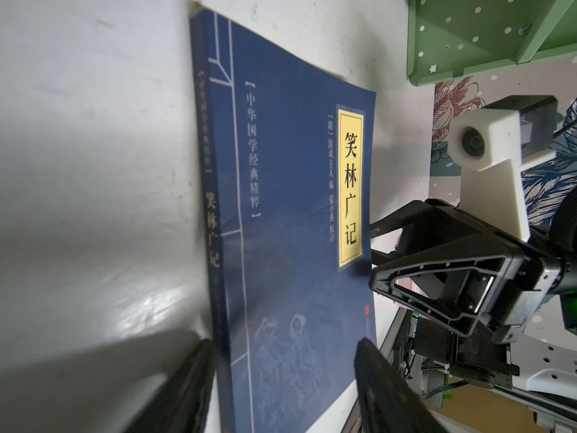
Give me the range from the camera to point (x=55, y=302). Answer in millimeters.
60 mm.

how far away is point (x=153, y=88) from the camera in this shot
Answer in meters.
0.073 m.

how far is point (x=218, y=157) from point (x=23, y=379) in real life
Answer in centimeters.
7.3 cm.

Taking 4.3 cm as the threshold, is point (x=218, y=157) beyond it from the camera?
Yes.

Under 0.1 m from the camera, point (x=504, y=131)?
No.

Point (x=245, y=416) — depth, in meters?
0.107 m.

